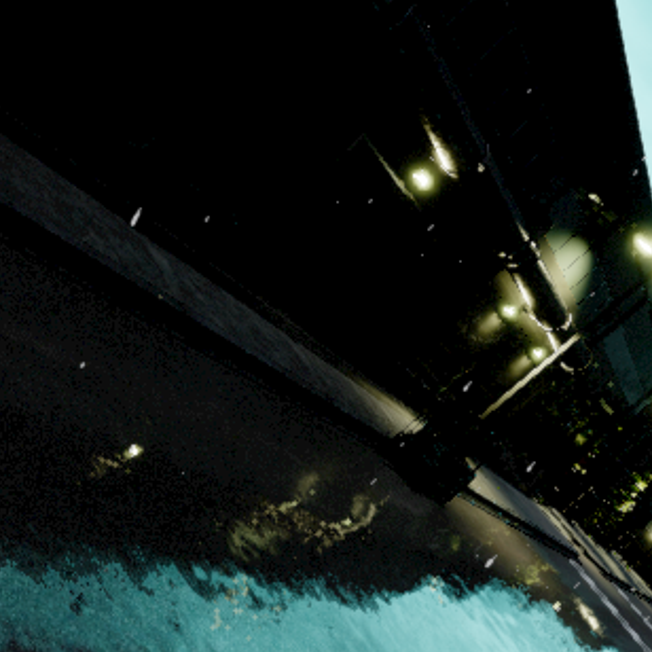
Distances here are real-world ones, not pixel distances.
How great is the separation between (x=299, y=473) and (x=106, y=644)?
5912mm

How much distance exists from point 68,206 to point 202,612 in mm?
6290

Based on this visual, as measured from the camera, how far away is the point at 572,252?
78.9 feet

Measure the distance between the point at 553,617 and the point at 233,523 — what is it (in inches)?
588

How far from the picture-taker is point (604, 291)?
27.4 metres

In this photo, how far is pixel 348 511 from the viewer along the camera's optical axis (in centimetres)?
1091

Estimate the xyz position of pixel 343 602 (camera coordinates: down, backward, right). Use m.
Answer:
(3.26, -8.19, 0.18)

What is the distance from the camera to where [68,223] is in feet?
29.6

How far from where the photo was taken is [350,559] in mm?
9394

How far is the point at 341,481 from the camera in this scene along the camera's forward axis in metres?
11.8

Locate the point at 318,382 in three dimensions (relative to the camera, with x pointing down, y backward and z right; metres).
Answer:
(1.23, -15.01, -0.21)

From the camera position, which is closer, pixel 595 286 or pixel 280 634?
pixel 280 634

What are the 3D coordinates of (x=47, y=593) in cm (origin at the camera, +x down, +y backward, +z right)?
(173, -435, -181)

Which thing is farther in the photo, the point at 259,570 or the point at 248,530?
the point at 248,530

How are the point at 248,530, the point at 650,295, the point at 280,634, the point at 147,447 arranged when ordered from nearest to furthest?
the point at 280,634, the point at 147,447, the point at 248,530, the point at 650,295

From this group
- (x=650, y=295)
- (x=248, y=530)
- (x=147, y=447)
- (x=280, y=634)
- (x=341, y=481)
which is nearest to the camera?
(x=280, y=634)

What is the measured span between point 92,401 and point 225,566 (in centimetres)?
205

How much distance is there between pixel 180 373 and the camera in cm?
921

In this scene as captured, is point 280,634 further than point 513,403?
No

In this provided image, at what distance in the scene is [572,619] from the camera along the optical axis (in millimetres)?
21563

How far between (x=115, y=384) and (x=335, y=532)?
4.08 metres

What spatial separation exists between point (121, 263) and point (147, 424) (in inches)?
129

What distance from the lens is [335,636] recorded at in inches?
290
